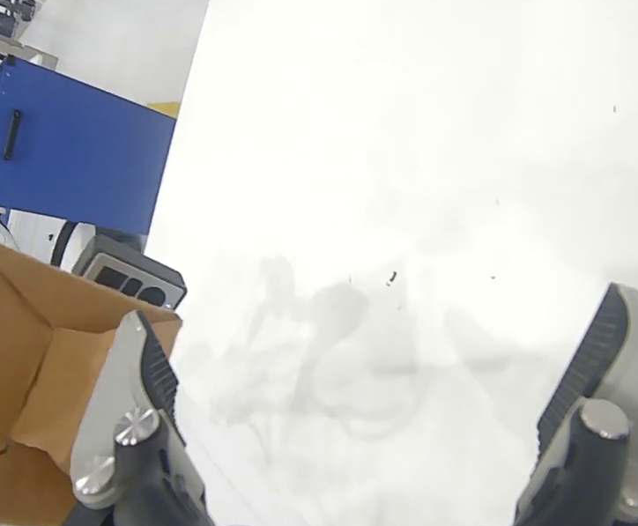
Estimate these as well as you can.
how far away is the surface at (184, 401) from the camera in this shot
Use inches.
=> I'd estimate 19.4 in.
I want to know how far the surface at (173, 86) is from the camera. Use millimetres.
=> Estimated at 2607 mm.
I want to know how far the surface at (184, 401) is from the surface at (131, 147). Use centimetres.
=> Somewhere around 114.4 cm.
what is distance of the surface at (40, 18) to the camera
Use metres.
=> 5.455 m.
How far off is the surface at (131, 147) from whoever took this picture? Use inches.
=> About 55.4 in.
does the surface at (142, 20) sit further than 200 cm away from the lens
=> yep
